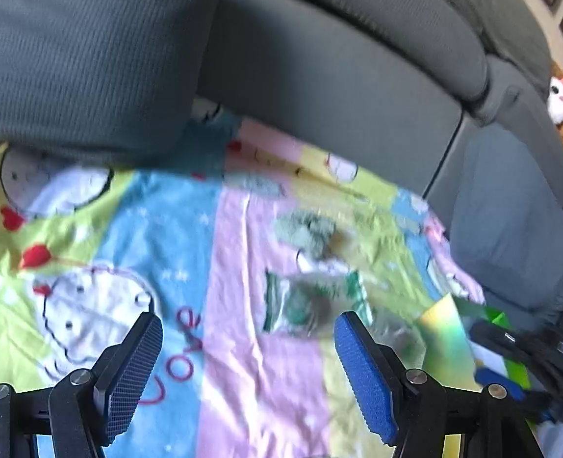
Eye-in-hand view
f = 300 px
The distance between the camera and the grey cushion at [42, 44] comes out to 210 millimetres.
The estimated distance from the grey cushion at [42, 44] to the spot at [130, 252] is 264 millimetres.
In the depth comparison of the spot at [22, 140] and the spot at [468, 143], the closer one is the spot at [22, 140].
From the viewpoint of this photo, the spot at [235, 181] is 453 millimetres away.
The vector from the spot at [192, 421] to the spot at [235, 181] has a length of 343 millimetres.
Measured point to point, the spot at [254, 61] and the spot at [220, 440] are 543 millimetres apart.
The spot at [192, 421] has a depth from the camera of 186 millimetres.
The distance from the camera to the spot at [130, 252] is 271 millimetres.
